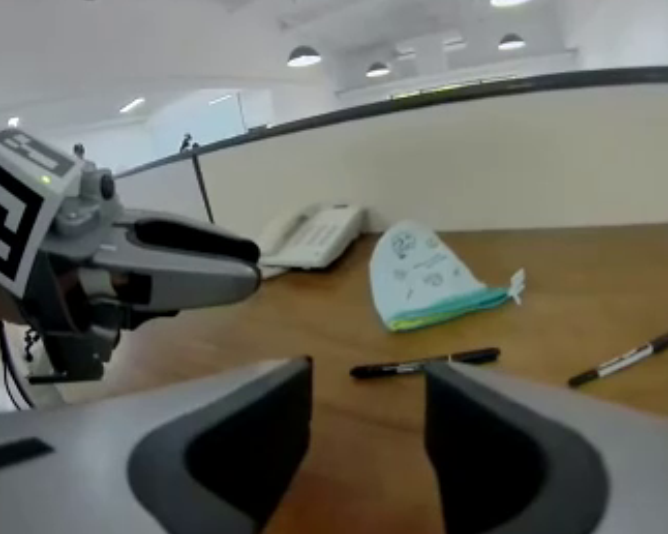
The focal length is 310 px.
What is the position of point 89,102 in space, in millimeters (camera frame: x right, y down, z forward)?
(-3721, -2238, 3643)

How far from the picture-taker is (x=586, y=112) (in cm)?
38.1

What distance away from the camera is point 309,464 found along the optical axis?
0.790ft

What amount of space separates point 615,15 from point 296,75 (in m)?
4.783

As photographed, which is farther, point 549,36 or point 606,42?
point 549,36

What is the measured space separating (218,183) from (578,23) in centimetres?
508.7

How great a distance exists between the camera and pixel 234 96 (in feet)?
15.504

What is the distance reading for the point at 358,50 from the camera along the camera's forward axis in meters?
4.713

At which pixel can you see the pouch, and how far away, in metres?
[429,276], 0.400 metres

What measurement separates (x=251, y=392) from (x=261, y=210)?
79.5 centimetres

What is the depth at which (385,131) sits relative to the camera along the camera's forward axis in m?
0.577

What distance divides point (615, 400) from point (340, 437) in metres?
0.232

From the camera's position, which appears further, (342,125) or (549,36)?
(549,36)

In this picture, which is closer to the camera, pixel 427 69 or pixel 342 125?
pixel 342 125

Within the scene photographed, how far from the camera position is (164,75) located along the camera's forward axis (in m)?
3.621

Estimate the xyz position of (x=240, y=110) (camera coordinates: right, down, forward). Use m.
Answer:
(-1.658, -2.611, 4.837)

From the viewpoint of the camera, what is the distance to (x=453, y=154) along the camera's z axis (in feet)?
1.741

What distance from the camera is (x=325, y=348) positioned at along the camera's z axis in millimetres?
374
